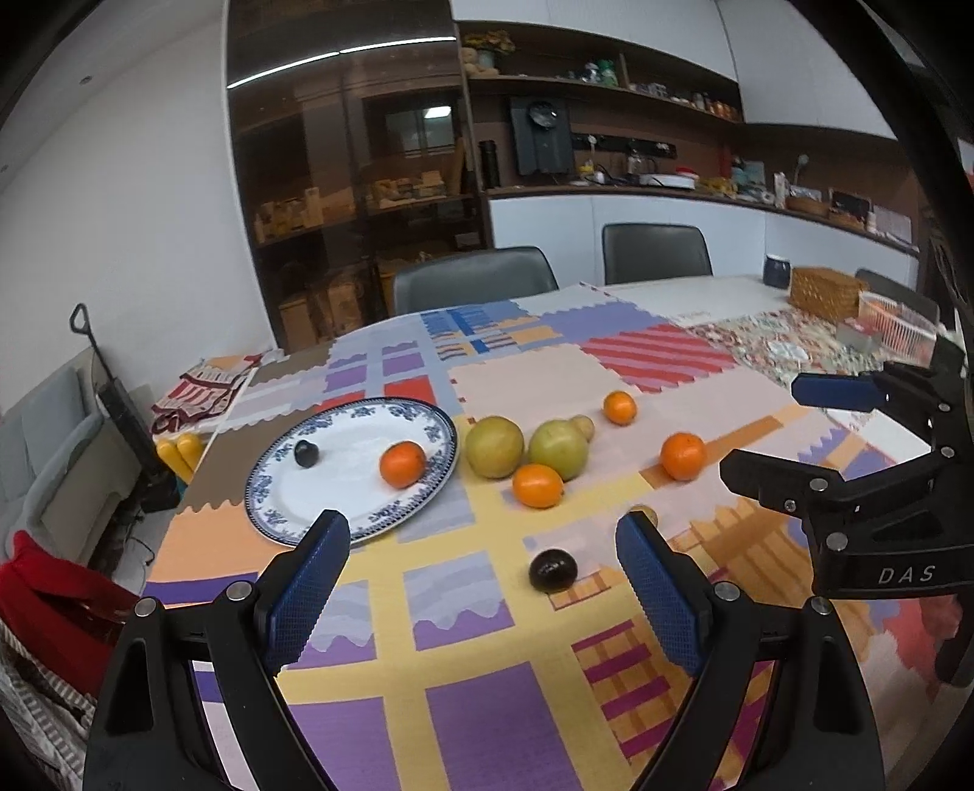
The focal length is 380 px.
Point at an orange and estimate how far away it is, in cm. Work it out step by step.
Position in the image: (536, 484)
Endpoints: (512, 486), (563, 486)
Apparent size = 563 - 512 = 51 px
Physical size: about 3.8 cm
Depth = focal length * physical size / apparent size = 380 * 3.8 / 51 = 28.3 cm
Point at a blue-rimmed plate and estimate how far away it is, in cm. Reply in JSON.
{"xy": [285, 495], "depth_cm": 31.5}
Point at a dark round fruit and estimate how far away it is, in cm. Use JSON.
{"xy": [553, 572], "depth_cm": 20.4}
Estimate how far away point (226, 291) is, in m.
1.310
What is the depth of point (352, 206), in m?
1.103
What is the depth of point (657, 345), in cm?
49.7
